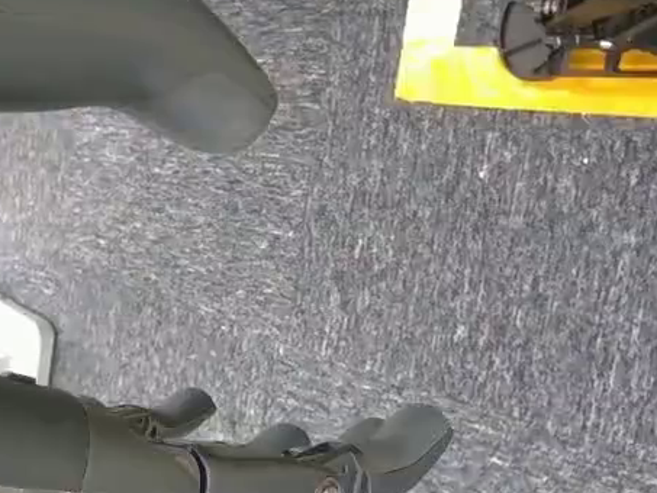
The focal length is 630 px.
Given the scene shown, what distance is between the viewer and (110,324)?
893 millimetres

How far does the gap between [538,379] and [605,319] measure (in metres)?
0.08

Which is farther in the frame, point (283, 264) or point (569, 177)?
point (283, 264)

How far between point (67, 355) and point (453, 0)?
0.74 metres

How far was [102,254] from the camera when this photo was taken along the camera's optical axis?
35.33 inches

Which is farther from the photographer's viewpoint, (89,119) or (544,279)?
(89,119)

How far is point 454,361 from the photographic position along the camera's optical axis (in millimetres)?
635

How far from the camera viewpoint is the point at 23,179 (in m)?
0.99

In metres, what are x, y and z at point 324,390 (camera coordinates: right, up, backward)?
(-0.006, -0.165, -0.713)

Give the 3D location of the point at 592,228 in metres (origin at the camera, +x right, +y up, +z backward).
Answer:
(0.230, 0.015, -0.569)

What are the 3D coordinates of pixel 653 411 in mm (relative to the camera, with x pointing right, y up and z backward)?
(275, -141, -548)

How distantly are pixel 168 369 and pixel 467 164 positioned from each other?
0.48 metres

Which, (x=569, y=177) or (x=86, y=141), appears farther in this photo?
(x=86, y=141)

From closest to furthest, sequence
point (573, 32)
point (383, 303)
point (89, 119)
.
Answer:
point (573, 32) → point (383, 303) → point (89, 119)

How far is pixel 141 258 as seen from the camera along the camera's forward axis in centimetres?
85.5

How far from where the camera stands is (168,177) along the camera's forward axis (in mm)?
825

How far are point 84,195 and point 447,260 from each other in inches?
22.12

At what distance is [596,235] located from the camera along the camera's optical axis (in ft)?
1.86

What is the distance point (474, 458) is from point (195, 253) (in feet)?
1.37

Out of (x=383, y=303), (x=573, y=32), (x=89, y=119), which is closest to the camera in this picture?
(x=573, y=32)

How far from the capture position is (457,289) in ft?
2.07

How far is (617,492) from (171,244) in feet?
1.89

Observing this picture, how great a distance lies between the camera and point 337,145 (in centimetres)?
69.5
